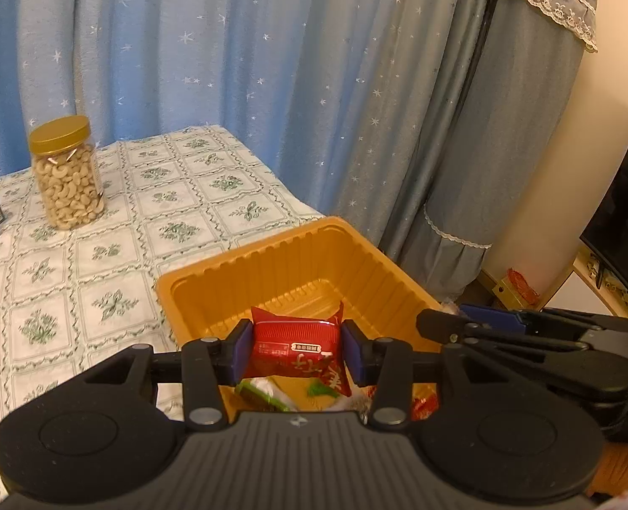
distance camera to the floral tablecloth at [108, 253] (metres)	0.326
camera proximity point [99, 237] vs the red packet at [298, 350]	red packet at [298, 350]
sensor-to-orange tray at [306, 261] distance (metres)	0.338
